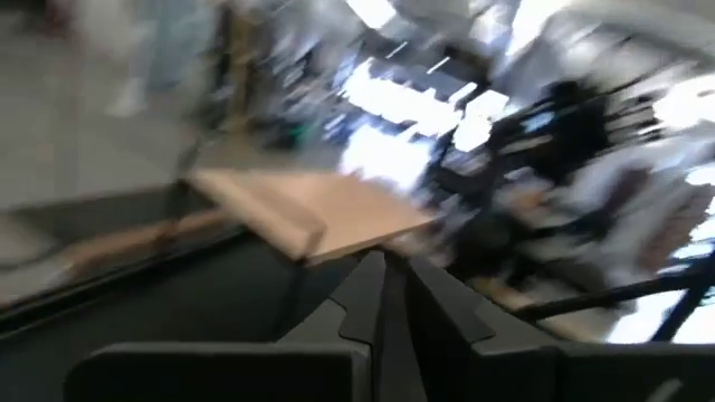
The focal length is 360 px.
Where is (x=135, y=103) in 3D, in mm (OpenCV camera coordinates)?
(-1963, -888, 3134)

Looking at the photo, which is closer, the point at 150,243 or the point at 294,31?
the point at 150,243

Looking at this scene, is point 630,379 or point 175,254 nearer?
point 630,379

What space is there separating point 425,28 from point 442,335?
11.047ft

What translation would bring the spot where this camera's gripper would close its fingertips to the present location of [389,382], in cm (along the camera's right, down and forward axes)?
(2.2, 18.0, 29.4)

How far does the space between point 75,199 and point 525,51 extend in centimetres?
296.7

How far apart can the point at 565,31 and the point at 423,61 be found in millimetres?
1049

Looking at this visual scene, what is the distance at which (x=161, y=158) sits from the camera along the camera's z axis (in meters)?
2.482

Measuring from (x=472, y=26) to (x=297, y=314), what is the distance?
3.077m

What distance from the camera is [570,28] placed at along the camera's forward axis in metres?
2.520

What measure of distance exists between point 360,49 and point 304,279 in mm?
3104

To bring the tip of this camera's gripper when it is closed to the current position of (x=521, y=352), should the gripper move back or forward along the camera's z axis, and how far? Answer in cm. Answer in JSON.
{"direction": "back", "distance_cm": 6.7}

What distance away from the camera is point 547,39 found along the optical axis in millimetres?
2577

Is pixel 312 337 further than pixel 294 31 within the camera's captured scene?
No

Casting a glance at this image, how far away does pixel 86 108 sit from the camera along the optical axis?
2705 mm

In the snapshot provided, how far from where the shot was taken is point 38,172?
1852 mm

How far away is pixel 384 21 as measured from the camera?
3.138 meters

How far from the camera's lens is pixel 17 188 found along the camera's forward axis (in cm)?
169.4

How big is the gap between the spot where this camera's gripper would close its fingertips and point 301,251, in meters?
0.230

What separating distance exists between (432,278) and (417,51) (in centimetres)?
328.9

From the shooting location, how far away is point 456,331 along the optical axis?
0.062 meters

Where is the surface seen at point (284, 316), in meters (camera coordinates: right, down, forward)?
(-0.091, 0.133, 0.431)

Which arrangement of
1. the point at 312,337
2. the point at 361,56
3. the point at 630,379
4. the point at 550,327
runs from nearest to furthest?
the point at 630,379
the point at 312,337
the point at 550,327
the point at 361,56

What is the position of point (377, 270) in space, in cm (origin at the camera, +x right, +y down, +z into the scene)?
(0.4, 1.6, 8.7)

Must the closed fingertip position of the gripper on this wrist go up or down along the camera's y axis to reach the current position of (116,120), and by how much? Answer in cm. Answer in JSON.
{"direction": "up", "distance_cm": 66.6}

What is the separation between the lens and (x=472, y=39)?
2899 mm

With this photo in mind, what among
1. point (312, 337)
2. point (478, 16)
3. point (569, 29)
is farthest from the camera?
point (478, 16)
